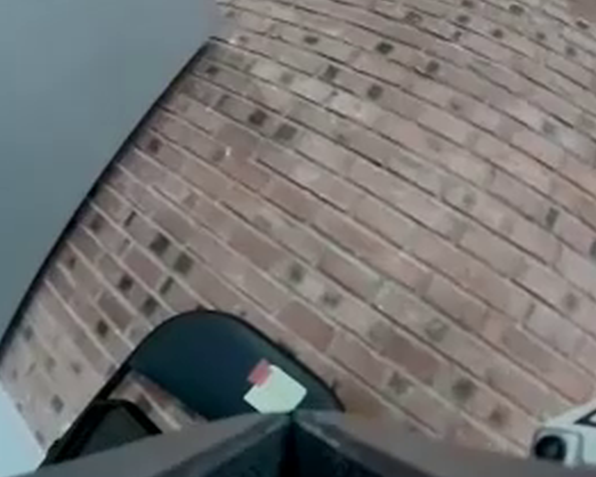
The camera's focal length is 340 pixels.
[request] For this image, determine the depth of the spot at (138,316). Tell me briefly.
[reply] The spot at (138,316) sits 26.8 inches from the camera.
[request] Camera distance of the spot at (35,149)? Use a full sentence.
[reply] The camera sees the spot at (35,149) at a depth of 21.1 inches.
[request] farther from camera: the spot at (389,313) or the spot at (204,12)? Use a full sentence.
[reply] Given the spot at (389,313) and the spot at (204,12), the farther one from the lens is the spot at (204,12).
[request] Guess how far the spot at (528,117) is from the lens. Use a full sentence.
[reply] The z-distance from the camera to the spot at (528,117) is 24.6 inches.
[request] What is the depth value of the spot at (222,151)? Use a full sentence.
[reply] The spot at (222,151) has a depth from the camera of 28.9 inches.
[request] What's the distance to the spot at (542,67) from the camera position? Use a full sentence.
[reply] Relative to the camera, the spot at (542,67) sits at a depth of 25.3 inches.
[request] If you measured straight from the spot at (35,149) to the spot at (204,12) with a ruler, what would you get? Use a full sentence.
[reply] The real-world distance between the spot at (35,149) and the spot at (204,12) is approximately 18.6 inches.
